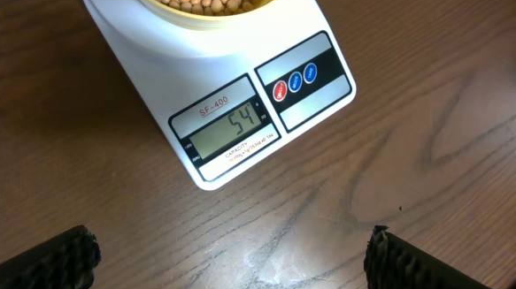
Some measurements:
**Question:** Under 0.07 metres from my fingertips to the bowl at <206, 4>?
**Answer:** no

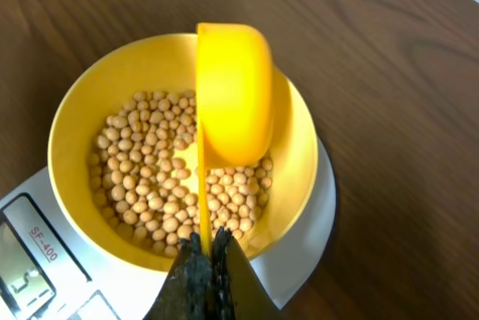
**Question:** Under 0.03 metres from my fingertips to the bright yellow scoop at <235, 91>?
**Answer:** no

